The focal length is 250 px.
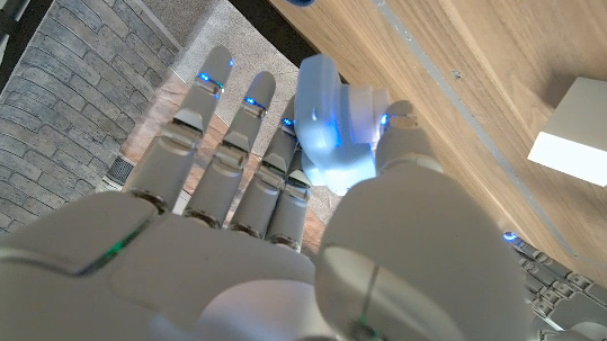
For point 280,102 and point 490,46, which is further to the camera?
point 280,102

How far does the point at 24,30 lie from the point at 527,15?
70.7 centimetres

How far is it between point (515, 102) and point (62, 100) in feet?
2.331

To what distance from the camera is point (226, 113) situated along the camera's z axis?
0.501m

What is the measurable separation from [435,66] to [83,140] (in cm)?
61.0

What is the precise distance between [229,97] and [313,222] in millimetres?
344

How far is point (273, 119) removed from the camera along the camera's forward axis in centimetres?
53.9

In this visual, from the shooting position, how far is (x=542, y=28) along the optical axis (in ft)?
0.848

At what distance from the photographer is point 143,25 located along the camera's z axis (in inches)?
16.79

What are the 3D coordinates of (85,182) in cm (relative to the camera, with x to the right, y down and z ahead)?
(-41.0, 2.2, 43.9)

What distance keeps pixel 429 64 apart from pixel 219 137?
39.3cm

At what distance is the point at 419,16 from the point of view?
1.082 ft

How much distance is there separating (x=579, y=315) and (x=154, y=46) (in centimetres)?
79.6

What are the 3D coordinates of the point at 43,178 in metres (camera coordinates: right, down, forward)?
(-0.470, 0.013, 0.417)

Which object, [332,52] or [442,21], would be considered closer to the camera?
[442,21]

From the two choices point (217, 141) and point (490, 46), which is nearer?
point (490, 46)

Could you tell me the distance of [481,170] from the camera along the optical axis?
59.1cm

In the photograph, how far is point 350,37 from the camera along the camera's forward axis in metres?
0.459

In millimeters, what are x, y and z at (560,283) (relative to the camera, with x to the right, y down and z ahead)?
(412, 168, 436)

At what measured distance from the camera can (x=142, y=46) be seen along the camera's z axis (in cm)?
43.3

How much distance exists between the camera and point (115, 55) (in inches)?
16.63
